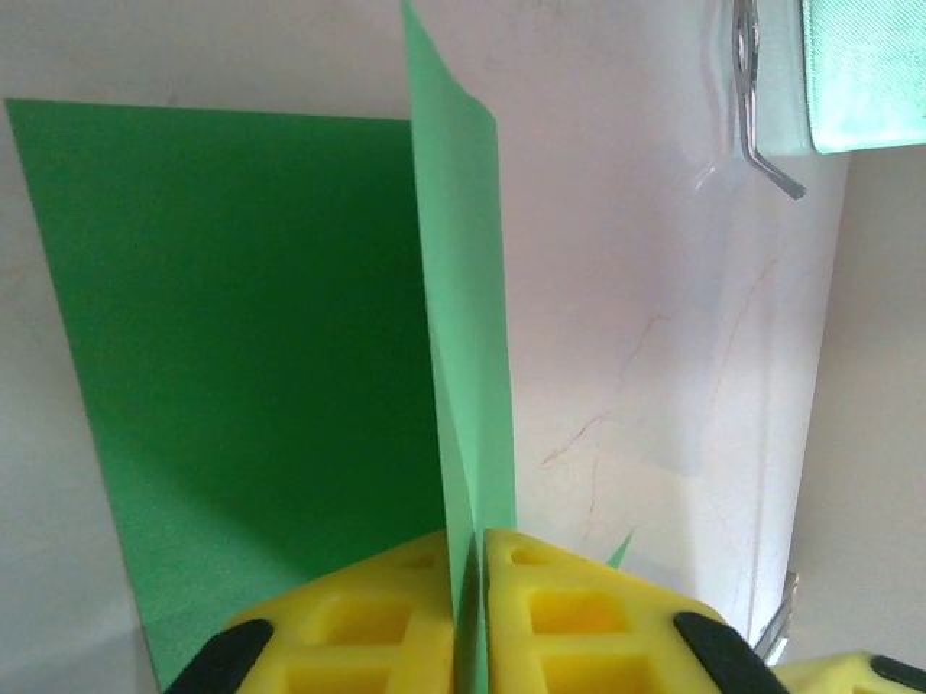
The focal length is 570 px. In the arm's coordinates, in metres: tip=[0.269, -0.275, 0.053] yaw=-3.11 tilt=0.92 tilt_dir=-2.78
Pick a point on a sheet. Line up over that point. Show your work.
Sheet: at (246, 347)
Spot straight below the gripper: (337, 499)
Offset right in the picture ≈ -0.018 m
Offset up in the picture ≈ 0.035 m
Picture right, in the arm's axes = (cos(yaw), sin(yaw)) = (cos(-3.11), sin(-3.11)) = (-1.000, -0.032)
Picture up, in the arm's axes = (-sin(yaw), cos(yaw)) = (0.032, -1.000)
Move = offset right × picture right + offset up × picture up = -0.018 × (-1.000, -0.032) + 0.035 × (0.032, -1.000) = (0.019, -0.034) m
New position = tip + move = (0.269, -0.275) + (0.019, -0.034) = (0.288, -0.309) m
Length of the move = √(0.019² + (-0.034)²) = 0.039 m
Lined up before the move (within 0.02 m)? 0.039 ≥ 0.02, so no
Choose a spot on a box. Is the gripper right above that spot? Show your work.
Box: at (865, 73)
Spot straight below the gripper: (337, 499)
Offset right in the picture ≈ 0.373 m
Offset up in the picture ≈ 0.147 m
Picture right, in the arm's axes = (cos(yaw), sin(yaw)) = (cos(-3.11), sin(-3.11)) = (-1.000, -0.032)
Picture up, in the arm's axes = (-sin(yaw), cos(yaw)) = (0.032, -1.000)
Move = offset right × picture right + offset up × picture up = 0.373 × (-1.000, -0.032) + 0.147 × (0.032, -1.000) = (-0.368, -0.159) m
New position = tip + move = (0.269, -0.275) + (-0.368, -0.159) = (-0.099, -0.434) m
Length of the move = √((-0.368)² + (-0.159)²) = 0.401 m
Lined up (within 0.02 m)? 0.401 ≥ 0.02, so no
